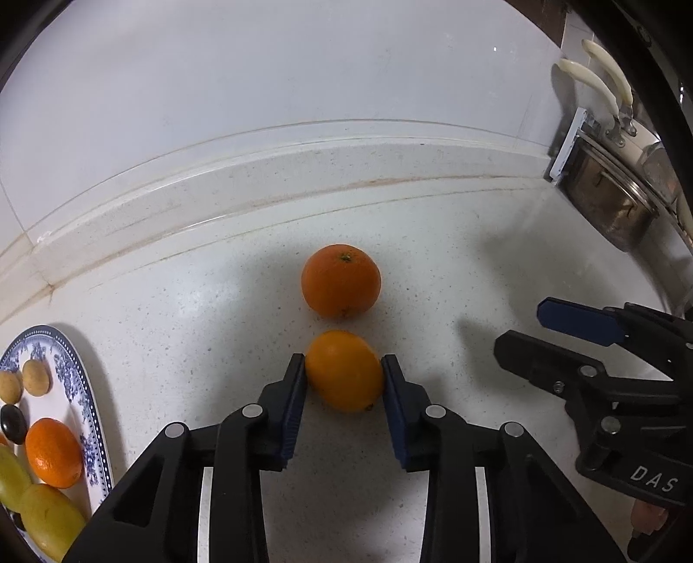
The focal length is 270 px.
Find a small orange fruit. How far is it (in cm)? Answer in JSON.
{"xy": [342, 368], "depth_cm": 10.0}
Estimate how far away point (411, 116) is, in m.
0.21
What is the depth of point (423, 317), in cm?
15.2
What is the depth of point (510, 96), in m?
0.21
